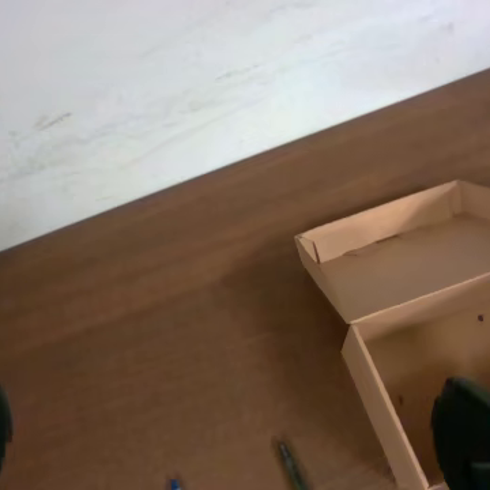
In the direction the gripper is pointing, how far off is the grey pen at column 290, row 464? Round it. Approx. 22 cm.
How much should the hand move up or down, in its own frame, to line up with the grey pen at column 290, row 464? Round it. Down: 31 cm.
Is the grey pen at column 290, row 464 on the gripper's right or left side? Right.
